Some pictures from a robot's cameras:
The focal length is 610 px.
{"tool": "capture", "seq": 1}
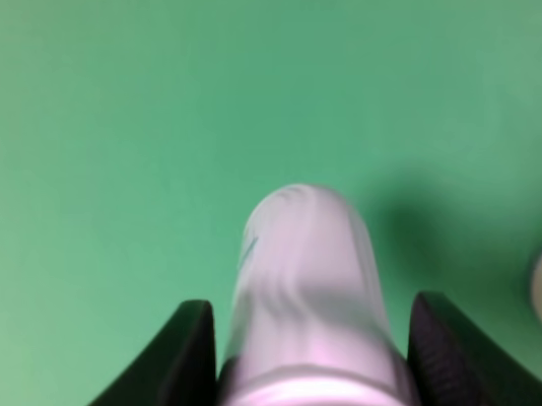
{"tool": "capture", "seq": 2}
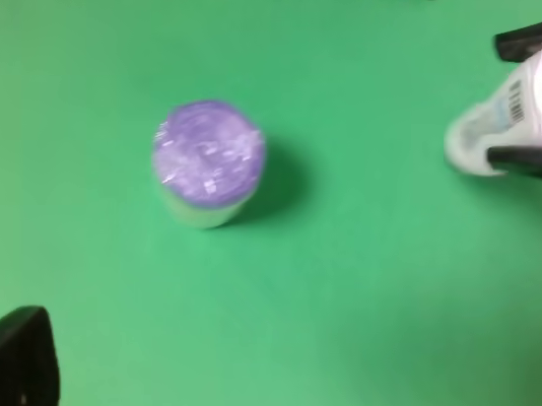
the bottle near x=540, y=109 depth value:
29 cm
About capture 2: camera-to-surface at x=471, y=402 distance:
46 cm
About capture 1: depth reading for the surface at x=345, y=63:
33 cm
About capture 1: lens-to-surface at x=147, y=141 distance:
34 cm
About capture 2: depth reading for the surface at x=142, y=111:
46 cm
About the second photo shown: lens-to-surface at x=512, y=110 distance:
31 cm
